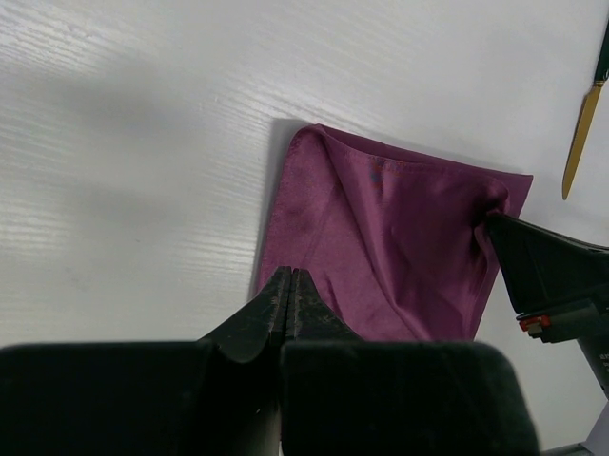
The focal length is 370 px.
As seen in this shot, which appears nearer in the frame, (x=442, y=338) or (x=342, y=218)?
(x=342, y=218)

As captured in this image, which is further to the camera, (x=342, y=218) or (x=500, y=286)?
(x=500, y=286)

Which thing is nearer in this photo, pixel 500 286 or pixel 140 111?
pixel 140 111

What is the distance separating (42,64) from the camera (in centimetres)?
16.9

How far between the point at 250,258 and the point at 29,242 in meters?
0.12

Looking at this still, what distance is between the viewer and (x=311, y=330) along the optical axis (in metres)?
0.08

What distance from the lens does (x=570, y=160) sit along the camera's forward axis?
0.37m

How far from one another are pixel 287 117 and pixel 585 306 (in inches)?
8.86

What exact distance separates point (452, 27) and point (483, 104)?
6.8 cm

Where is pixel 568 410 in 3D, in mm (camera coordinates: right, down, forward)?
(421, 286, 593)

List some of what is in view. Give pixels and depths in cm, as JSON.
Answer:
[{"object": "gold-bladed knife", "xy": [580, 128], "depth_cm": 35.6}]

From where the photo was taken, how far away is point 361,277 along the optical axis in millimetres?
296

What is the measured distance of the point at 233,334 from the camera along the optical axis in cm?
8.1

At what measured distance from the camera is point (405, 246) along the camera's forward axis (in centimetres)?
30.3

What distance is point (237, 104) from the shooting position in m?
0.21

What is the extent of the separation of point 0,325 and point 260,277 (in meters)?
0.15

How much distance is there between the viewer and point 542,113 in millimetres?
328

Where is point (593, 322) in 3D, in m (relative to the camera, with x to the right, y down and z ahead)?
(0.181, 0.057, 0.233)
